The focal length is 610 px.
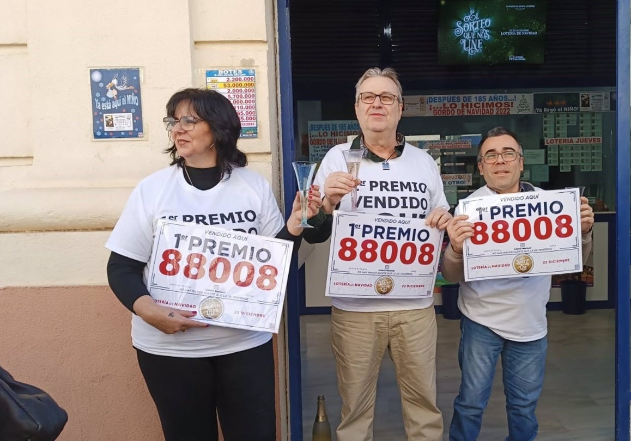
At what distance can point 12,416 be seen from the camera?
1649 mm

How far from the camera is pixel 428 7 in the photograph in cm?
671

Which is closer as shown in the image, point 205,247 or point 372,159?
point 205,247

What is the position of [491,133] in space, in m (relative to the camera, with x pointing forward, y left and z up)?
(2.92, -0.85, 0.42)

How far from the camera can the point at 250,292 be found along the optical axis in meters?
2.38

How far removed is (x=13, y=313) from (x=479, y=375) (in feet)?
7.62

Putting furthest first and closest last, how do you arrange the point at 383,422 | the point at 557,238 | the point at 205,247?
1. the point at 383,422
2. the point at 557,238
3. the point at 205,247

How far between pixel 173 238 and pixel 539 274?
1.61 meters

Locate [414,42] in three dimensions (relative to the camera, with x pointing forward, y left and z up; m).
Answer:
(6.81, -1.11, 2.00)

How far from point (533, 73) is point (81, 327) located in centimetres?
584

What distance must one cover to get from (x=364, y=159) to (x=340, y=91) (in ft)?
14.0

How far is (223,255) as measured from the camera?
7.71 feet

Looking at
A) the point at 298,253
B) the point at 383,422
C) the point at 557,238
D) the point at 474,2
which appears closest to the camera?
the point at 557,238

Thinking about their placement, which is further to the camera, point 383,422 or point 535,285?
point 383,422

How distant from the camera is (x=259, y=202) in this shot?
245cm

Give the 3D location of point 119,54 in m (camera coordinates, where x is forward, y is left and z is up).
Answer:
(3.06, 0.98, 0.83)

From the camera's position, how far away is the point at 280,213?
8.37 feet

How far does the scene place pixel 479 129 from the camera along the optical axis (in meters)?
7.26

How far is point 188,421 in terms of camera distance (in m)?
2.35

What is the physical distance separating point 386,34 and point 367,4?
38 centimetres

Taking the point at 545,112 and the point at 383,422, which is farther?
the point at 545,112

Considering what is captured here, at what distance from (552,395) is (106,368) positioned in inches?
124

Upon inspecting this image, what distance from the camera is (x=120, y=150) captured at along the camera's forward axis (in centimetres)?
311
